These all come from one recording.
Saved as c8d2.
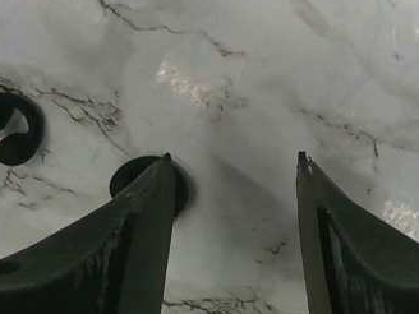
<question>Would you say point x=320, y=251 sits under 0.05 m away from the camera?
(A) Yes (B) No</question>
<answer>B</answer>
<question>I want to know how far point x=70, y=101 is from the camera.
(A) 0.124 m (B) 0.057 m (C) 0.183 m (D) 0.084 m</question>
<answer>C</answer>
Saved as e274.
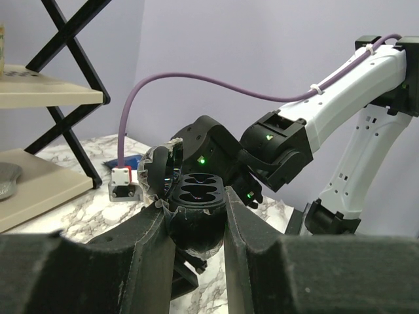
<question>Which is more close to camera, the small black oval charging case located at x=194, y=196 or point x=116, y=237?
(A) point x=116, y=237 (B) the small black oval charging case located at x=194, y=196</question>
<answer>A</answer>
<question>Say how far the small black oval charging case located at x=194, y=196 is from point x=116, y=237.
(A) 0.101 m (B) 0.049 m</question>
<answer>B</answer>
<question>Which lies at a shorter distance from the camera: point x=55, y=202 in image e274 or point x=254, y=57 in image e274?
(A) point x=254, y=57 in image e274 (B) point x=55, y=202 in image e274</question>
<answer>B</answer>
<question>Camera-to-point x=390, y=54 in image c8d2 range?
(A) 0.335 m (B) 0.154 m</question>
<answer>B</answer>
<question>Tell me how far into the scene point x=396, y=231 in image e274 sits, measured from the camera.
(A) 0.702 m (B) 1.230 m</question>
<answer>A</answer>
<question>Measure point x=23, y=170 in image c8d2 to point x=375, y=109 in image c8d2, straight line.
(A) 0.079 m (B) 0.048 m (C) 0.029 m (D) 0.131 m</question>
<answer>D</answer>
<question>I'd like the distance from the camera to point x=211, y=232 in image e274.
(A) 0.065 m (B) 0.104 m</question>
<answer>B</answer>
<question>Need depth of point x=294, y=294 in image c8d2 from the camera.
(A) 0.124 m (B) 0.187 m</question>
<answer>B</answer>
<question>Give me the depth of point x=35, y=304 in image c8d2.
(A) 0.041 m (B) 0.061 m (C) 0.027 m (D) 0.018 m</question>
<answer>B</answer>
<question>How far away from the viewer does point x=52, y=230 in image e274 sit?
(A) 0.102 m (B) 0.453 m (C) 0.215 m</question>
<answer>B</answer>
